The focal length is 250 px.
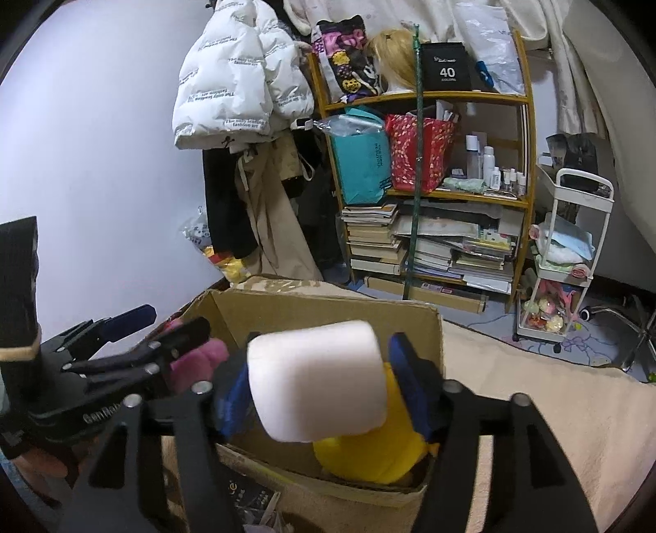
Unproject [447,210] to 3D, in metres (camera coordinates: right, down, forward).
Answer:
(0.424, -0.217, 0.799)

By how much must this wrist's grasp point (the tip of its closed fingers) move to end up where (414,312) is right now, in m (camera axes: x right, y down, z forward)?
(0.071, -0.003, 0.069)

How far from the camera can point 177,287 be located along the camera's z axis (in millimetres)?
1057

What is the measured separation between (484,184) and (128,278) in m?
1.406

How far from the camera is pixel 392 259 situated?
36.95 inches

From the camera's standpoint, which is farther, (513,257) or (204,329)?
(513,257)

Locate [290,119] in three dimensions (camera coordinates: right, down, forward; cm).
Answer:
(-12.0, -50.3, 72.1)

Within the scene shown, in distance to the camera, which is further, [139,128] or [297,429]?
[139,128]

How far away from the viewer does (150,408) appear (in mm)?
62

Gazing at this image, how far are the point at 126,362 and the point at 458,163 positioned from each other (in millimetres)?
1007

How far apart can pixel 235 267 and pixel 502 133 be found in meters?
1.224

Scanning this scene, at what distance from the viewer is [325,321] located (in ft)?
0.774

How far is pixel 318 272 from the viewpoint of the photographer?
1080 mm

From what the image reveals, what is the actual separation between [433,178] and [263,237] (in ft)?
2.265

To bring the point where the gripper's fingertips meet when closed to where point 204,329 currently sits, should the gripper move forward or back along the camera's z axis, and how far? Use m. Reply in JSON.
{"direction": "forward", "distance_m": 0.026}

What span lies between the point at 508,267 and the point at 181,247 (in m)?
1.358

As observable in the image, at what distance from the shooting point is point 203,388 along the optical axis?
0.246 feet

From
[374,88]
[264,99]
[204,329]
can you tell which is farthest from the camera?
[374,88]

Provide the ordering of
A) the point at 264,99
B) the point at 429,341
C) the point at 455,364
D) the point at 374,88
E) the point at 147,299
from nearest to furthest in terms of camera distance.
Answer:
the point at 429,341 → the point at 455,364 → the point at 264,99 → the point at 374,88 → the point at 147,299

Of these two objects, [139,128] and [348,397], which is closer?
[348,397]

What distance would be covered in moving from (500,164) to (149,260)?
1488 mm

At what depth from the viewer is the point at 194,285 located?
44.49 inches

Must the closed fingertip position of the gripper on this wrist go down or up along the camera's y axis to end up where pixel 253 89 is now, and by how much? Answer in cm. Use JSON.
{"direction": "up", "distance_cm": 53.8}

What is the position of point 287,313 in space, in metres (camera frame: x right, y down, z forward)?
(-0.039, 0.041, 0.247)

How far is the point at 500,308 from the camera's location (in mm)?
803

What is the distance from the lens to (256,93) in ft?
1.796

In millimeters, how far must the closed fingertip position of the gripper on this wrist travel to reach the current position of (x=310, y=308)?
106
